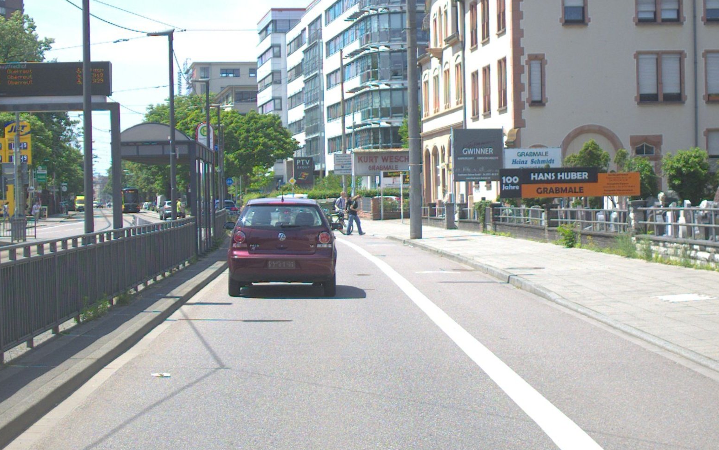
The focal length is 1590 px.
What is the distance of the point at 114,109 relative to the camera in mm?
22203

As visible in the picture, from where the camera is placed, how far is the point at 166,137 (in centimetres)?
3458

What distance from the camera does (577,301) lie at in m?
22.1

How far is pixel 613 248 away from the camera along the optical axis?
3605 centimetres

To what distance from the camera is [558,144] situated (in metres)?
67.2

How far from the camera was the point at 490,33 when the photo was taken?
7625 cm

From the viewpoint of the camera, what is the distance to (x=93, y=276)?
17.5 meters

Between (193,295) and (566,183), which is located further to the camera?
(566,183)

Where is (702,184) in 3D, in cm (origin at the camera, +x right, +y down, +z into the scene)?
(1186, -139, 5531)

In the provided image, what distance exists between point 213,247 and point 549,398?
24.8 meters

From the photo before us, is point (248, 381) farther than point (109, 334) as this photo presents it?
No

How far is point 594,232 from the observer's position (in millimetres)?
38470

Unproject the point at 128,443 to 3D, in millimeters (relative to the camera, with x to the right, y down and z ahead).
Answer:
(-1357, 1272, 9354)

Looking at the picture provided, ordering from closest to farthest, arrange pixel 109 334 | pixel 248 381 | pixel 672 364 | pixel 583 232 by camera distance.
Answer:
pixel 248 381
pixel 672 364
pixel 109 334
pixel 583 232

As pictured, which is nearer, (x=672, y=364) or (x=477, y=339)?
(x=672, y=364)

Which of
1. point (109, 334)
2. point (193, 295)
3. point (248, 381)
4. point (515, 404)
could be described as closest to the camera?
point (515, 404)

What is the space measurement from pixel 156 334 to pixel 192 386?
4.66m

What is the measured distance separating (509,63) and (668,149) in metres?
8.39

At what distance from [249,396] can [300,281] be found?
1122cm

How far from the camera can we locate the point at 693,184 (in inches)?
2178

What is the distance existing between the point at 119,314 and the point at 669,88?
52.4 m

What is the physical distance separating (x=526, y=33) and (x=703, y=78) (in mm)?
7741

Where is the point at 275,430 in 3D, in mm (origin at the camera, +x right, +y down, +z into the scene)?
(-524, 1265, 9886)
